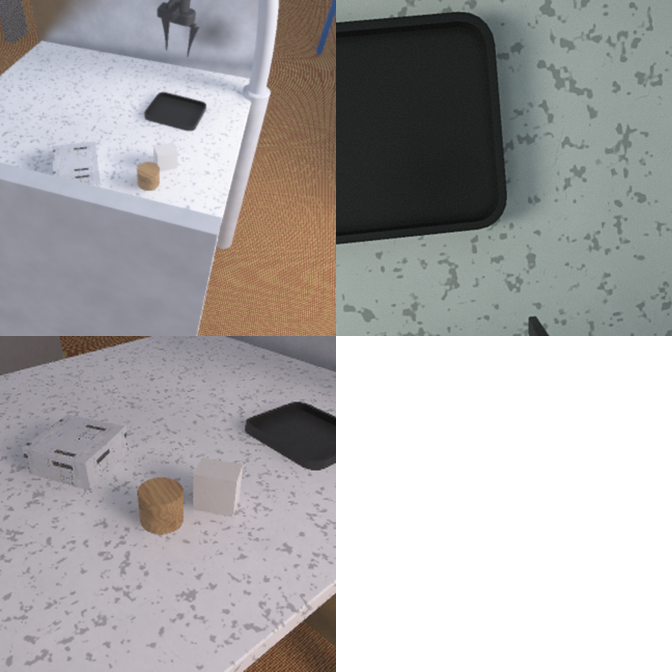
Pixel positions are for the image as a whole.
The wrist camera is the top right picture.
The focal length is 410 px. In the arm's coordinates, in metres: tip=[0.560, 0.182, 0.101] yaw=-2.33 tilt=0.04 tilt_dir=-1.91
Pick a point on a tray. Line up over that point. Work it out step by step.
Tray: at (375, 127)
Going straight down, the gripper lands at: (436, 229)
Error right in the image ≈ -0.040 m
Error up in the image ≈ 0.075 m
Image right, in the arm's axes = (cos(yaw), sin(yaw)) = (cos(-2.33), sin(-2.33)) = (-0.688, -0.725)
Image up, in the arm's axes = (-sin(yaw), cos(yaw)) = (0.725, -0.688)
Move = error right · image right + error up · image up = -0.040 · (-0.688, -0.725) + 0.075 · (0.725, -0.688) = (0.082, -0.023) m
Goal = tip + move = (0.560, 0.182) + (0.082, -0.023) = (0.642, 0.159) m
Length of the move = √(0.082² + (-0.023)²) = 0.085 m
Lined up before moving (within 0.02 m)? 0.085 ≥ 0.02, so no
